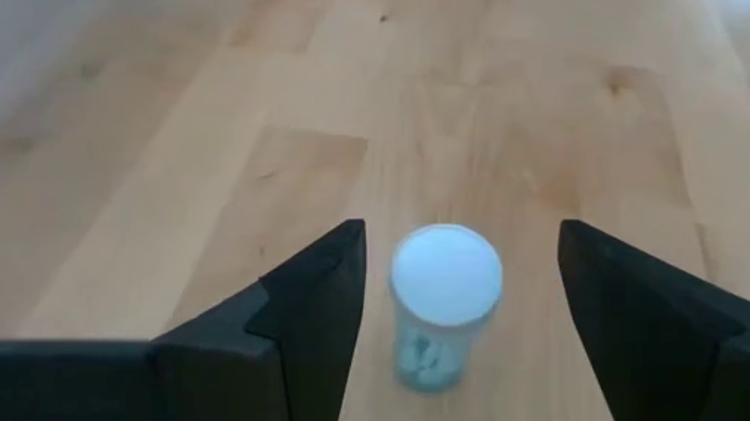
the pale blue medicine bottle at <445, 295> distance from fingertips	1.2 cm
